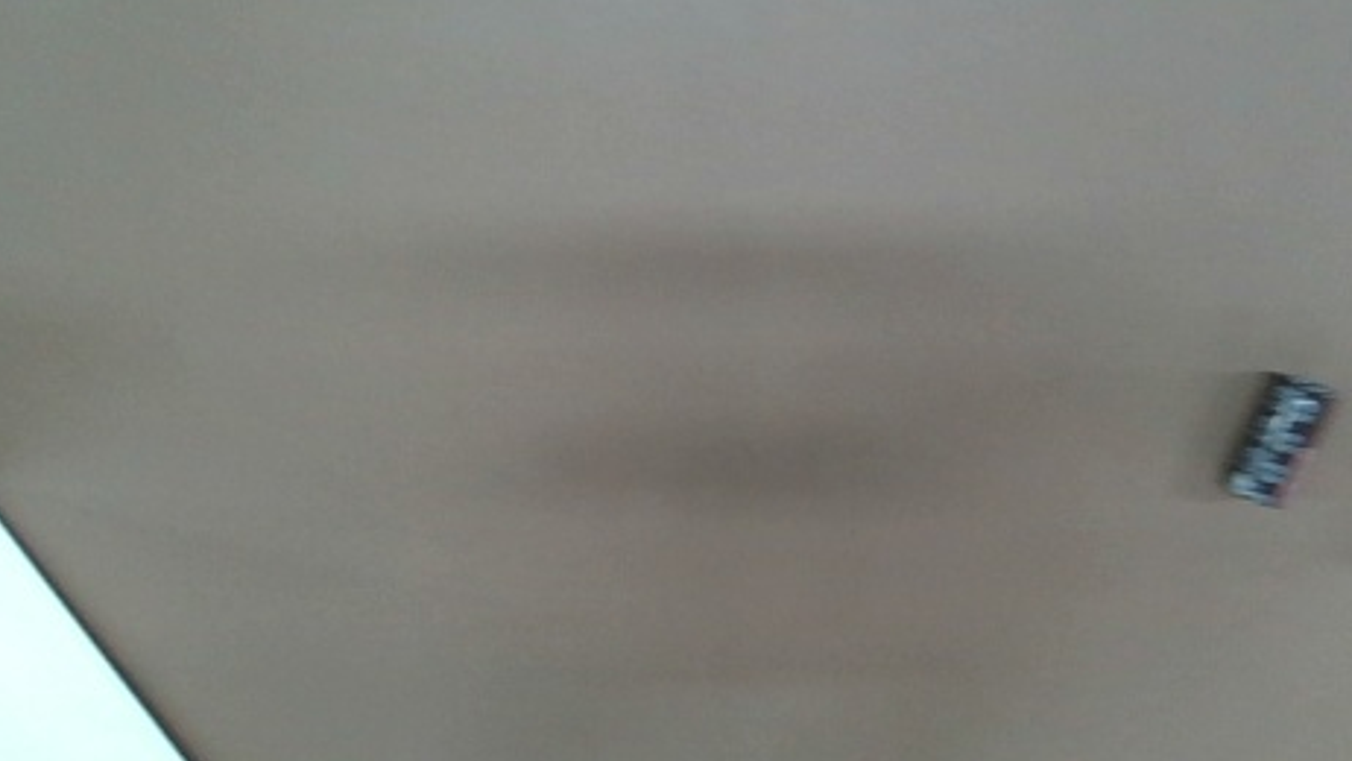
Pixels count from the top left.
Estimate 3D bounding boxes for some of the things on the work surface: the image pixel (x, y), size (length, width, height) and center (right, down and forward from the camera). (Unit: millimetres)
1. small black battery: [1289, 414]; [63, 25, 29]; [286, 26, 525] mm

